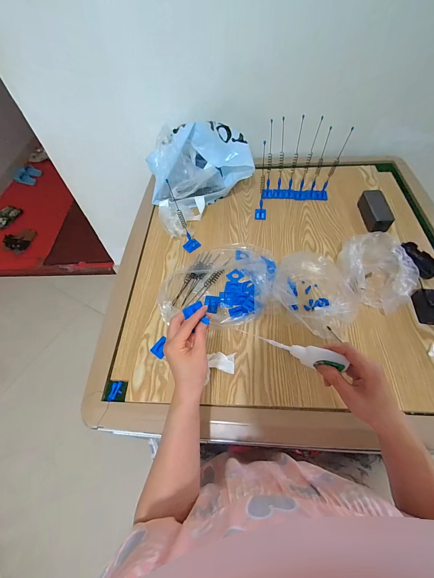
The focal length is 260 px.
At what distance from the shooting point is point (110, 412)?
53.5 centimetres

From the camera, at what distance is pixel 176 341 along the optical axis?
376 mm

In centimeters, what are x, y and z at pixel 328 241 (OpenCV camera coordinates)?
(31.7, -13.6, 72.9)

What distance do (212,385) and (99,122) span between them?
1.112m

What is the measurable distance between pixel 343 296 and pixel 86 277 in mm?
2006

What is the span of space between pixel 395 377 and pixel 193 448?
1.420 feet

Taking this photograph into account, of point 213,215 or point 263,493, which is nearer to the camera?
point 263,493

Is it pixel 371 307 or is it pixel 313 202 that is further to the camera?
pixel 313 202

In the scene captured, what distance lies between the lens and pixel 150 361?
0.569 meters

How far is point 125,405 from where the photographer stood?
1.785ft

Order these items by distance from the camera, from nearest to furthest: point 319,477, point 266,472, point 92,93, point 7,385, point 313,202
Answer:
point 319,477
point 266,472
point 313,202
point 92,93
point 7,385

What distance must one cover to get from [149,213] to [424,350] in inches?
32.72

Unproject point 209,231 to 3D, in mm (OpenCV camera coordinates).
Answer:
(-24, -174, 777)

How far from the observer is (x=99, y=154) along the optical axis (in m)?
1.130

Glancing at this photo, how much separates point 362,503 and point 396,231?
0.696 m

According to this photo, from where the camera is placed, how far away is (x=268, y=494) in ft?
1.024

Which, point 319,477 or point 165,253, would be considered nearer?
point 319,477

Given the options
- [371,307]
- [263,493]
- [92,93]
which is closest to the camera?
[263,493]

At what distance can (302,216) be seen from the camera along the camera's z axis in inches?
31.21

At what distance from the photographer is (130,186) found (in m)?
1.233

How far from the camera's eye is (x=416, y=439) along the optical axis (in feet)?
1.088

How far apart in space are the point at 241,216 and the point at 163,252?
271mm

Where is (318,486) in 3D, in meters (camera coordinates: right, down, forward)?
(0.131, 0.255, 0.331)
